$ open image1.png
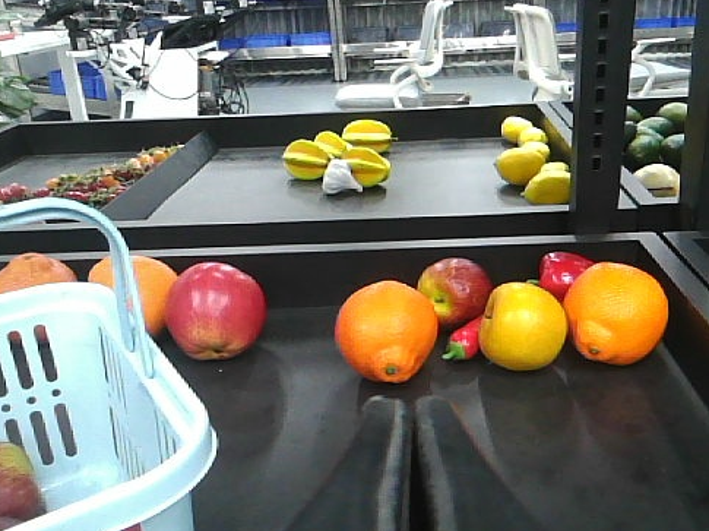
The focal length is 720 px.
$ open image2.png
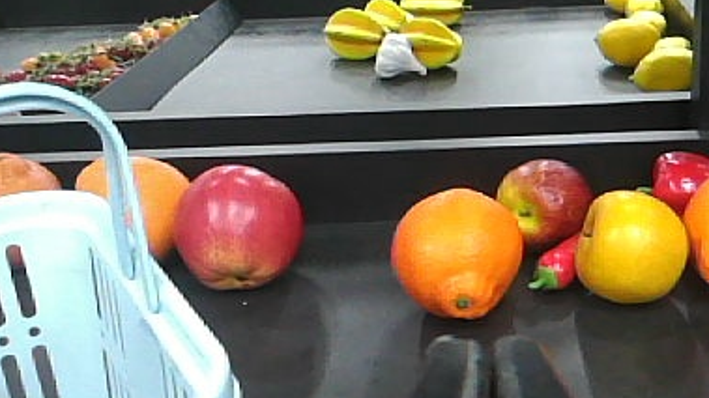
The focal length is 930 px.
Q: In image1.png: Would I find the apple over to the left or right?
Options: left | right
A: left
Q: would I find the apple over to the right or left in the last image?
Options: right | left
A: left
